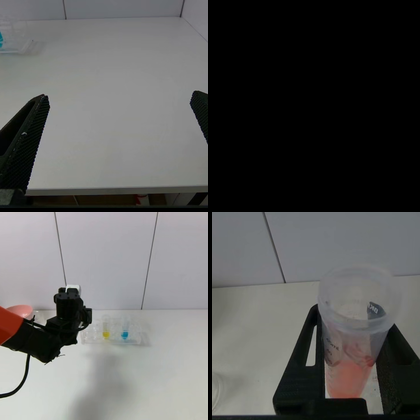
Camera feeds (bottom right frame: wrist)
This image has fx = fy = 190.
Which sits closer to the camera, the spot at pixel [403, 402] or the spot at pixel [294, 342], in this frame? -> spot at pixel [403, 402]
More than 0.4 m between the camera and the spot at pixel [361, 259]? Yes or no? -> No.
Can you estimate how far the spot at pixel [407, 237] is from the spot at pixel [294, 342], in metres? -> 0.252
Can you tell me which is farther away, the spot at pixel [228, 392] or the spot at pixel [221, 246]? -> spot at pixel [221, 246]
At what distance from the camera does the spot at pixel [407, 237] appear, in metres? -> 0.294
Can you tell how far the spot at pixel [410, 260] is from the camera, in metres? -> 0.327
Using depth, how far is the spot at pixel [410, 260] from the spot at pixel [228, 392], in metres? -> 0.362
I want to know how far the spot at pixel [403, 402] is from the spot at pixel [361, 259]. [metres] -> 0.304
